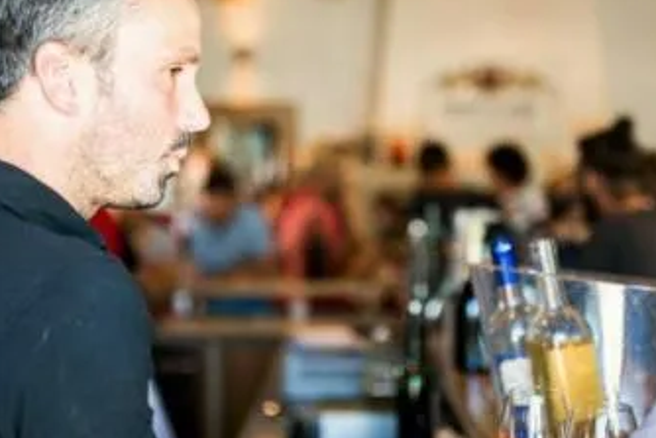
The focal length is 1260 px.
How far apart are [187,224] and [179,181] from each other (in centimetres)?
173

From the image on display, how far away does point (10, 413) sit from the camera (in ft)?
3.94

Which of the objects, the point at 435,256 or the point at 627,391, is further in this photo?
the point at 435,256

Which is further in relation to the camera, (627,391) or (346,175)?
(346,175)

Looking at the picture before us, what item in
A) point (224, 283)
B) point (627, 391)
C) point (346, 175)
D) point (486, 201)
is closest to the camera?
point (627, 391)

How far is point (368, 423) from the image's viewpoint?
109 inches

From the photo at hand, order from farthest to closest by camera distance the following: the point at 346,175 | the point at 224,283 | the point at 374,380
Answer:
the point at 346,175
the point at 224,283
the point at 374,380

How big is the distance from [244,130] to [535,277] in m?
9.14

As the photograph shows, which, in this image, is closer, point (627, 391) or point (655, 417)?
point (655, 417)

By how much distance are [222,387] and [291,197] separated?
2.78 metres

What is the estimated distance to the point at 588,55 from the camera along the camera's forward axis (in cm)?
1077

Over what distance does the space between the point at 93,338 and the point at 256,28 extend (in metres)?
10.0

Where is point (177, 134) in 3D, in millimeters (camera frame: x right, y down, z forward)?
(-166, -93, 1393)

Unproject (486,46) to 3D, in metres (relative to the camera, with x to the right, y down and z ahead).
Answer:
(1.36, -1.49, 10.84)

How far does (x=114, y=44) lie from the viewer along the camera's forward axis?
134cm

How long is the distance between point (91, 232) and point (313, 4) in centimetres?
998

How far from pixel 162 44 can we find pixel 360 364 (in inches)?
92.9

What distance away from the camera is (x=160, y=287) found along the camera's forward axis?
21.1ft

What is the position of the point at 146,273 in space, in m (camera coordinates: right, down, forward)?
(-0.96, 0.29, 6.69)

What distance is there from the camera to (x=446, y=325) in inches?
163

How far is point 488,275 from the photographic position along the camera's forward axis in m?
1.85

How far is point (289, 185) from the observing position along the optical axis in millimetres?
10206

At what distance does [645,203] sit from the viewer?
172 inches
